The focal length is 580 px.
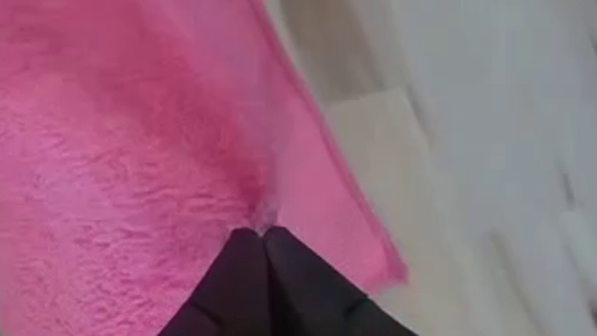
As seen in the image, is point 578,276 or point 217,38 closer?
point 217,38

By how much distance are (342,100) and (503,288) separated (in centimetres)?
9.0

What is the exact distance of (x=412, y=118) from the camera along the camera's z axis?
9.23 inches

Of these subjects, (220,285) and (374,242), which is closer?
(220,285)

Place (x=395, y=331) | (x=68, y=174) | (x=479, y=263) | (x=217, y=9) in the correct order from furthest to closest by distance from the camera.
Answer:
1. (x=479, y=263)
2. (x=217, y=9)
3. (x=68, y=174)
4. (x=395, y=331)

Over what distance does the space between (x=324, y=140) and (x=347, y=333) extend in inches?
6.05

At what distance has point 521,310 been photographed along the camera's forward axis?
23.0 cm

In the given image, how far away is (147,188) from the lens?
7.31 inches

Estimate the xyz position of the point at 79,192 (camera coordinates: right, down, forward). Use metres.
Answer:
(-0.073, 0.008, 0.187)

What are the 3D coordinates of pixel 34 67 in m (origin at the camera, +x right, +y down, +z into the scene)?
(-0.093, -0.036, 0.192)

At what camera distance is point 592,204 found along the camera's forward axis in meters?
0.242

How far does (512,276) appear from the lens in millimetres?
231

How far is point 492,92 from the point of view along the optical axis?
0.796 feet

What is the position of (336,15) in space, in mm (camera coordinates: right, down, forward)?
(14, -61, 236)

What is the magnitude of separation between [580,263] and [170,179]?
0.156 metres

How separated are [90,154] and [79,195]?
1.4 cm

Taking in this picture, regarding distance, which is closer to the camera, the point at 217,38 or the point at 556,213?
the point at 217,38

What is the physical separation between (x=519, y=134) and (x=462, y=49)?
0.130ft

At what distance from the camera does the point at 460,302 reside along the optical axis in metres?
0.226

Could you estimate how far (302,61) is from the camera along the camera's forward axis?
230 millimetres

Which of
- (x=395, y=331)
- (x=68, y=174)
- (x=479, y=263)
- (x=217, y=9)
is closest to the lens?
(x=395, y=331)

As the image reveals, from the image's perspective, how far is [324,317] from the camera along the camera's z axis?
0.238 ft
